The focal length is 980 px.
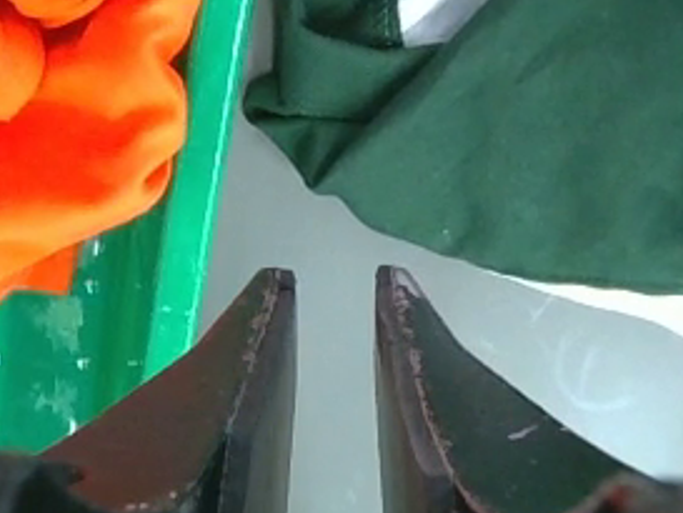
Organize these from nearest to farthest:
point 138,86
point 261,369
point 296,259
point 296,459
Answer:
1. point 261,369
2. point 138,86
3. point 296,259
4. point 296,459

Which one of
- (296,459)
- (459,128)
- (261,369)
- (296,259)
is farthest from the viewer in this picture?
(296,459)

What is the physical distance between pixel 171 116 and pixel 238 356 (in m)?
0.099

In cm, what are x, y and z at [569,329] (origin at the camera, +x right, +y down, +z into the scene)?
(7.8, 2.4, 34.1)

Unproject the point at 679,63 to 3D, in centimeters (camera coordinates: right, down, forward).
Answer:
(9.1, -5.2, 26.1)

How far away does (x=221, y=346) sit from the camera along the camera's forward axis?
0.359 feet

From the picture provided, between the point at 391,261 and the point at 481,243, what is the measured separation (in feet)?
0.112

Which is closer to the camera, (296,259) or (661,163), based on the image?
(661,163)

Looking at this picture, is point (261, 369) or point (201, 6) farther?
point (201, 6)

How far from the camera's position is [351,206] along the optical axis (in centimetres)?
27.6

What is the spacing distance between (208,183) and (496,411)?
0.135 metres

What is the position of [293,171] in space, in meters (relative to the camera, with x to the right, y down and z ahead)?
(-0.014, -0.026, 0.289)

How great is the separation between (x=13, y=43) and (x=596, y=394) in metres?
0.248

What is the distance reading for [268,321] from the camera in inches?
4.67

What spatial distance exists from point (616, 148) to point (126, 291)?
139 mm

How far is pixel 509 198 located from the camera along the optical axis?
10.98 inches

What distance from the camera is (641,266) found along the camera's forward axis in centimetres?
28.7

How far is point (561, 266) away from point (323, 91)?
0.090 metres

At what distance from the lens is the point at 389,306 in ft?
0.411

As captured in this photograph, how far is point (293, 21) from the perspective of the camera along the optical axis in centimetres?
24.8

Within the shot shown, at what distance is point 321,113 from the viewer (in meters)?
0.264

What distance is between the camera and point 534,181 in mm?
276

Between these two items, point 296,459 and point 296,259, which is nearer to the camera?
point 296,259
